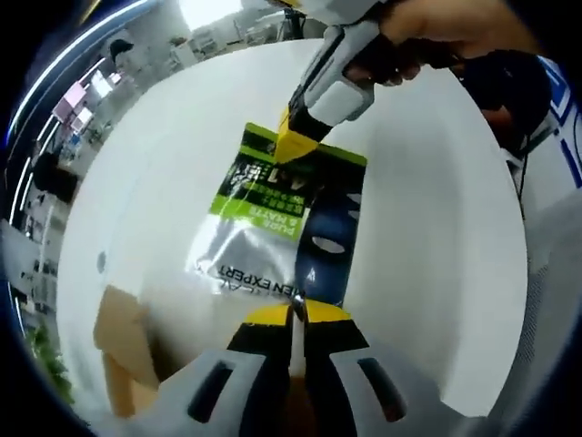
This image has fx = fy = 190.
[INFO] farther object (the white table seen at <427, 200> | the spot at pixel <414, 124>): the spot at pixel <414, 124>
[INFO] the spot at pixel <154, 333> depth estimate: 13.4 centimetres
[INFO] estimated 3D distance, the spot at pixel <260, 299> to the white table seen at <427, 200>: 16.7 centimetres
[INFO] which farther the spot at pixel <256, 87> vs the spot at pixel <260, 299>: the spot at pixel <256, 87>
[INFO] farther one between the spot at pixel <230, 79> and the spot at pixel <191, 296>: the spot at pixel <230, 79>
